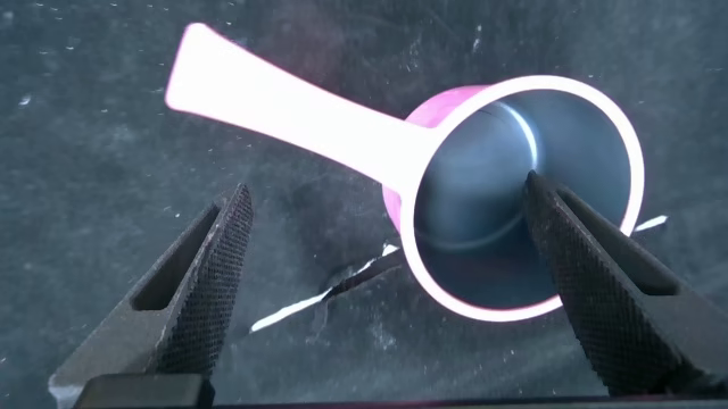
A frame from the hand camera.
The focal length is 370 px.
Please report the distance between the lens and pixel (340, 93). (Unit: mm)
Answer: 156
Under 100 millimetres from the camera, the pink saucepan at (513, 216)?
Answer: No.
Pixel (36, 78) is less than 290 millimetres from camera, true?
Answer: Yes.
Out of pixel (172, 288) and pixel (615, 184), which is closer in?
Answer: pixel (172, 288)
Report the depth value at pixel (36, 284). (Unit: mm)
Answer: 159
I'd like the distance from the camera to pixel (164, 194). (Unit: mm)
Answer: 156
